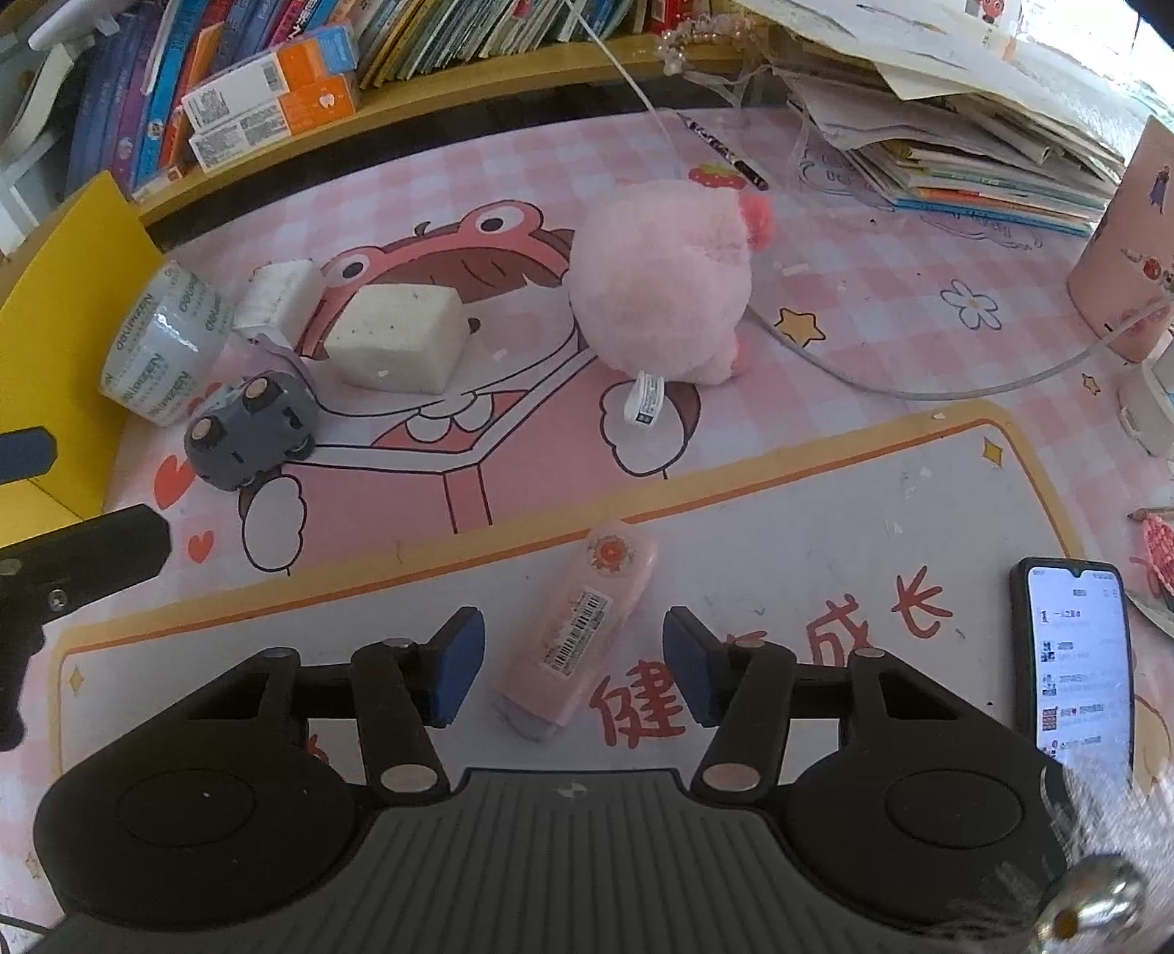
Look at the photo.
Determine whether the pink case @ <560, 657> is wider than 0.01 metres. Write 1 for yes and 0 for no.
1

how long is the pink case @ <560, 657> actually, not in the image
Measure in m. Leave out the unit.
0.074

Which lies at a shorter distance from the camera: the white charger block @ <397, 339> or the pink case @ <560, 657>?
pink case

The pink case @ <560, 657> is how far from the white charger block @ <397, 339> in m? Leave out the unit.
0.142

